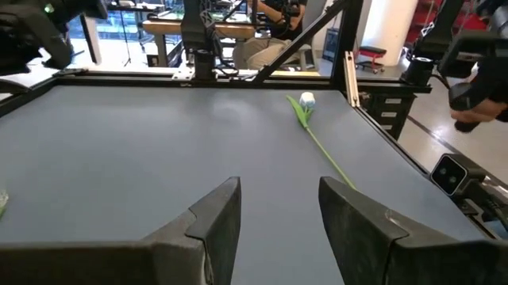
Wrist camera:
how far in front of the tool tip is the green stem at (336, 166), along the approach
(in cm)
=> roughly 27.2cm
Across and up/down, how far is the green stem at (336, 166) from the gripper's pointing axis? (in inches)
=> 4.5in right and 4.5in down
